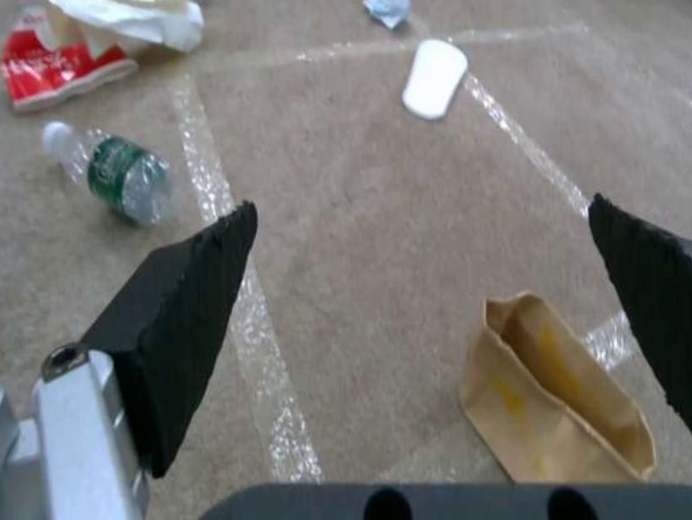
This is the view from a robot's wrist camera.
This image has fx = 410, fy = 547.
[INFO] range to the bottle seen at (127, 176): 0.444 m.
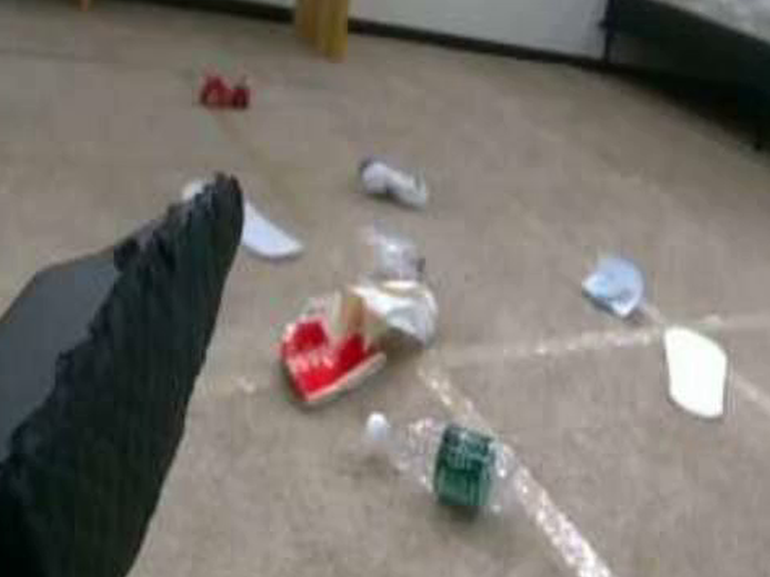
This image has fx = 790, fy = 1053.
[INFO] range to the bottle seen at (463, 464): 0.858 m.
